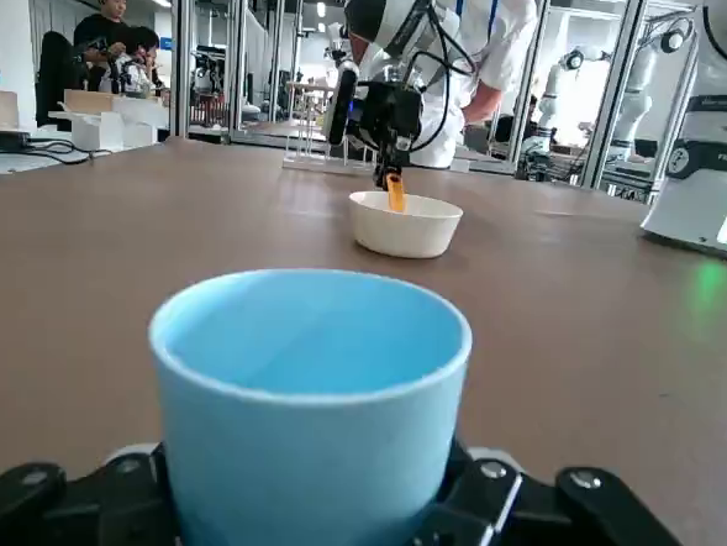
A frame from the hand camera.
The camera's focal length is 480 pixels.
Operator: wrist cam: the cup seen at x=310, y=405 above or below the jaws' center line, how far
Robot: Roughly 1.5 inches up.
